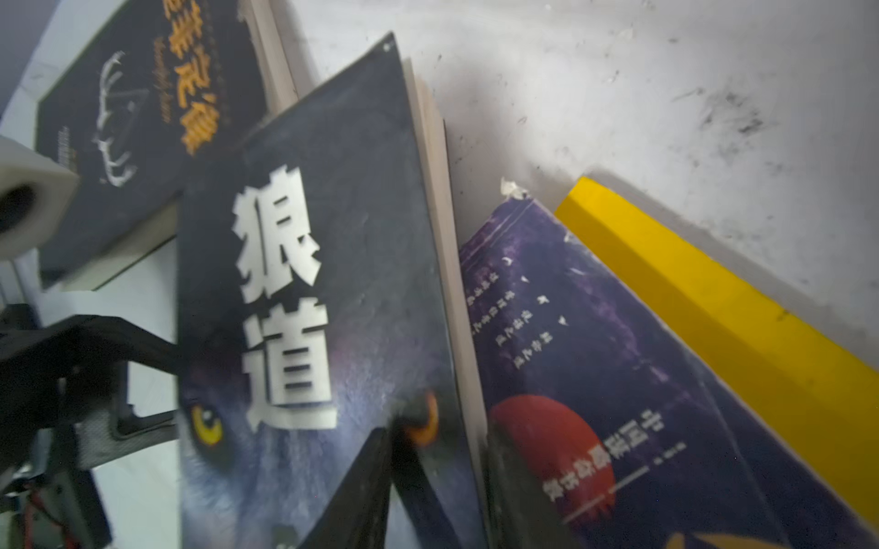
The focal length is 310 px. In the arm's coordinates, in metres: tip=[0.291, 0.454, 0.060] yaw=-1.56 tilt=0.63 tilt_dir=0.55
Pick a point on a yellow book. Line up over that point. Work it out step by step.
Yellow book: at (713, 309)
Spot straight below the gripper: (430, 442)
Error right in the image ≈ 0.081 m
Error up in the image ≈ 0.038 m
Image right, in the arm's axes = (cos(yaw), sin(yaw)) = (cos(-1.56), sin(-1.56)) = (0.011, -1.000)
Image up, in the arm's axes = (-sin(yaw), cos(yaw)) = (1.000, 0.011)
Move = error right × image right + error up × image up = 0.081 × (0.011, -1.000) + 0.038 × (1.000, 0.011) = (0.039, -0.081) m
Goal = tip + move = (0.291, 0.454) + (0.039, -0.081) = (0.330, 0.373) m
Length of the move = √(0.039² + (-0.081)²) = 0.090 m
Lined up before the move (within 0.02 m)? 0.090 ≥ 0.02, so no
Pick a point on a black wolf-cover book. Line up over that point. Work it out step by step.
Black wolf-cover book: at (309, 285)
Spot straight below the gripper: (430, 442)
Error right in the image ≈ -0.050 m
Error up in the image ≈ 0.046 m
Image right, in the arm's axes = (cos(yaw), sin(yaw)) = (cos(-1.56), sin(-1.56)) = (0.011, -1.000)
Image up, in the arm's axes = (-sin(yaw), cos(yaw)) = (1.000, 0.011)
Move = error right × image right + error up × image up = -0.050 × (0.011, -1.000) + 0.046 × (1.000, 0.011) = (0.045, 0.051) m
Goal = tip + move = (0.291, 0.454) + (0.045, 0.051) = (0.336, 0.505) m
Length of the move = √(0.045² + 0.051²) = 0.068 m
Lined up before the move (within 0.02 m)? 0.068 ≥ 0.02, so no
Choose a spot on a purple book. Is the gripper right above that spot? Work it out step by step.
Purple book: at (594, 380)
Spot straight below the gripper: (430, 442)
Error right in the image ≈ 0.046 m
Error up in the image ≈ 0.020 m
Image right, in the arm's axes = (cos(yaw), sin(yaw)) = (cos(-1.56), sin(-1.56)) = (0.011, -1.000)
Image up, in the arm's axes = (-sin(yaw), cos(yaw)) = (1.000, 0.011)
Move = error right × image right + error up × image up = 0.046 × (0.011, -1.000) + 0.020 × (1.000, 0.011) = (0.021, -0.046) m
Goal = tip + move = (0.291, 0.454) + (0.021, -0.046) = (0.312, 0.408) m
Length of the move = √(0.021² + (-0.046)²) = 0.051 m
Lined up (within 0.02 m)? 0.051 ≥ 0.02, so no
